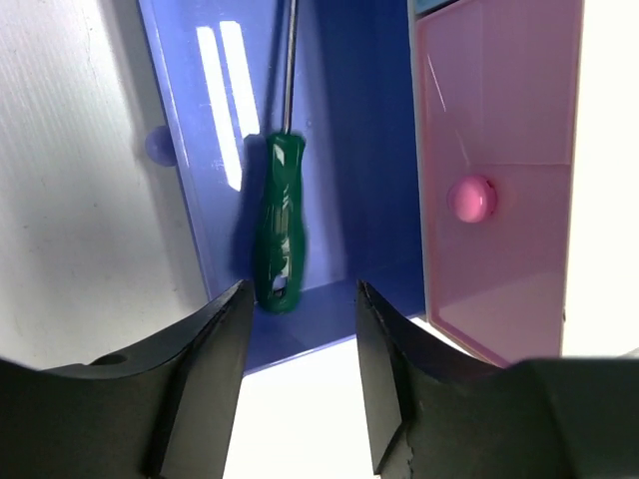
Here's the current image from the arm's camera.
Which way is the pink knob at x=471, y=197 from the gripper, left or right? Reply in plain English. -> Going by the photo, right.
How far is the pink knob at x=471, y=197 beyond where the jaws currently end, along the gripper axis? A rough figure will do. Reply in plain English. -> Around 3 cm forward.
Is the green-handled screwdriver at x=281, y=239 on the gripper's line, within 3 cm? Return a boolean. -> false
Please report the distance between the lens and the green-handled screwdriver at x=281, y=239. A rough figure will do. Reply in plain English. -> Roughly 22 cm.
